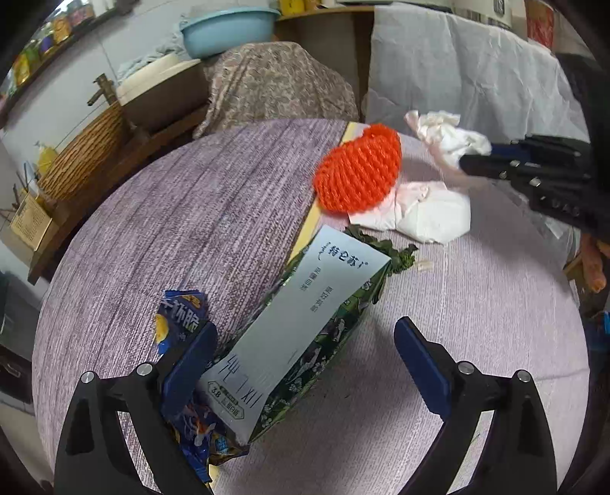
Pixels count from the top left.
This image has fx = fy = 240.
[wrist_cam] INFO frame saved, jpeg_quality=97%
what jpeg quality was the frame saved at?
97%

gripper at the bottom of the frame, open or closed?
It's open, with its two fingers spread wide apart.

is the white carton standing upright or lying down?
lying down

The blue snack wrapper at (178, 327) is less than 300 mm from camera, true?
Yes.

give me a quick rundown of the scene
A round table with a streaky purplish-grey cover holds a white and green carton, a blue snack wrapper, an orange-red textured item and some crumpled white tissue. Two black gripper fingers reach in from the bottom, and another black gripper comes in from the right near the tissue. Behind the table are a patterned cloth, a light blue basin, a wicker basket and a shelf of jars.

